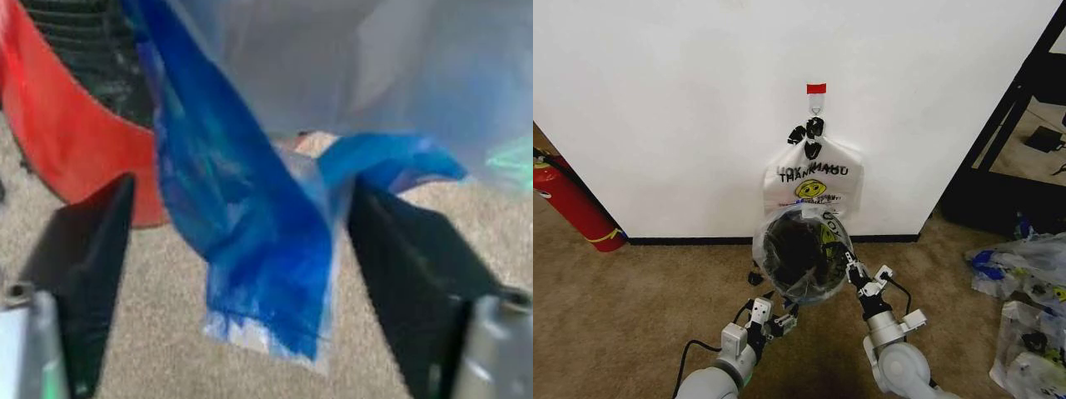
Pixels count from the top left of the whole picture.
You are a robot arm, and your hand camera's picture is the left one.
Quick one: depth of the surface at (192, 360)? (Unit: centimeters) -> I'd say 39.2 centimeters.
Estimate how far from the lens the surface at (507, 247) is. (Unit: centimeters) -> Close to 56.8 centimeters.
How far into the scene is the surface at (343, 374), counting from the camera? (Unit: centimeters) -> Approximately 42.8 centimeters.
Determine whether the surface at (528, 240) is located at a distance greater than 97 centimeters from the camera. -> No.
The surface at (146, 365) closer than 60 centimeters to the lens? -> Yes.
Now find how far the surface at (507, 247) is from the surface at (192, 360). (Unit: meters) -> Close to 0.409 meters.
